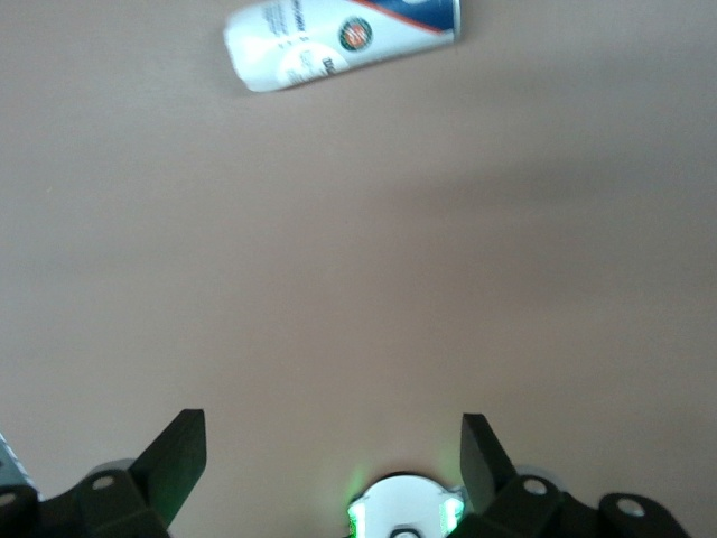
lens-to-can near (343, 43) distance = 15.2 in
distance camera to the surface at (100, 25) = 17.6 in
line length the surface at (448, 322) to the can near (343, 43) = 14.0 in
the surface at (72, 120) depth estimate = 19.2 in
